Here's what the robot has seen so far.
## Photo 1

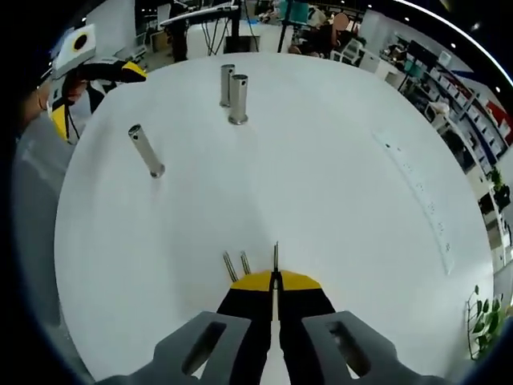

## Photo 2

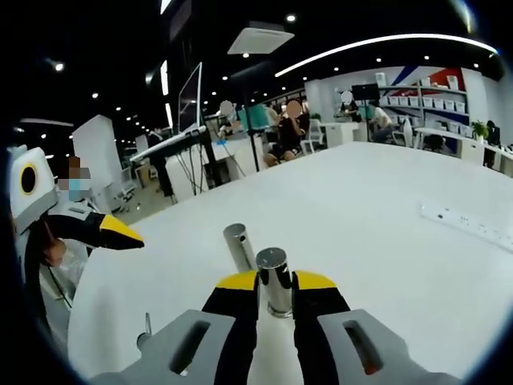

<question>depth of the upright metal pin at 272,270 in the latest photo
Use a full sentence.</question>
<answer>The upright metal pin at 272,270 in the latest photo sits 9.5 cm from the camera.</answer>
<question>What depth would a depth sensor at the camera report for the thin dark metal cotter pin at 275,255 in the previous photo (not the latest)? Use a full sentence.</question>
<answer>The range from the camera to the thin dark metal cotter pin at 275,255 in the previous photo (not the latest) is 13.7 cm.</answer>
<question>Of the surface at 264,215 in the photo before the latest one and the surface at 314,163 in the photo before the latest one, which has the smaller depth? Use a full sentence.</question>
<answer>In the comparison between the surface at 264,215 in the photo before the latest one and the surface at 314,163 in the photo before the latest one, the closer to the camera is the surface at 264,215 in the photo before the latest one.</answer>
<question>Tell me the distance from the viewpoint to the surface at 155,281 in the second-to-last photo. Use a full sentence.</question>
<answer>The surface at 155,281 in the second-to-last photo has a depth from the camera of 10.9 cm.</answer>
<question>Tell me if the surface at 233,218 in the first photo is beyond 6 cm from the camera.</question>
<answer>Yes.</answer>
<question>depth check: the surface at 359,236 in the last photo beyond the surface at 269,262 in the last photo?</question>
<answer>Yes.</answer>
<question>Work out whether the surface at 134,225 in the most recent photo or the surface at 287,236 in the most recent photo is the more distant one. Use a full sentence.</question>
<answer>Comparing the surface at 287,236 in the most recent photo and the surface at 134,225 in the most recent photo, the more distant object is the surface at 134,225 in the most recent photo.</answer>
